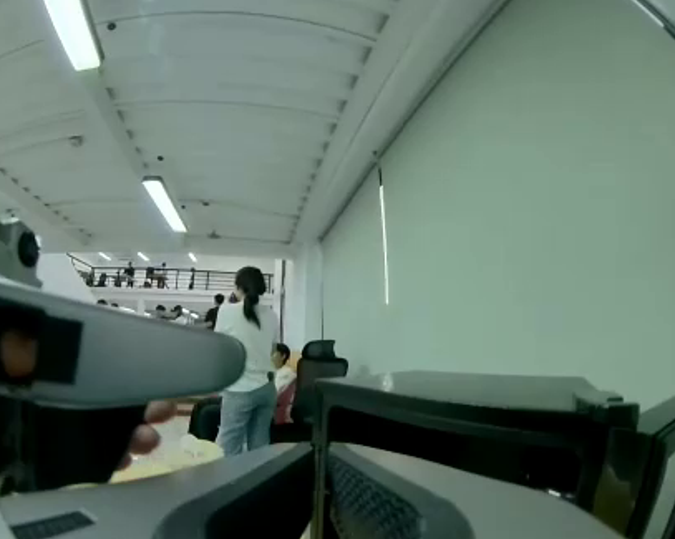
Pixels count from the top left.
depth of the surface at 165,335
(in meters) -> Roughly 0.06 m
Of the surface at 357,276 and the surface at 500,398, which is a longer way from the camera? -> The surface at 357,276
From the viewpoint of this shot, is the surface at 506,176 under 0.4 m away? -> No
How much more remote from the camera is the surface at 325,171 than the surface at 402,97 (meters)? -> Roughly 1.03 m
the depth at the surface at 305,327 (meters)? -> Roughly 3.22 m
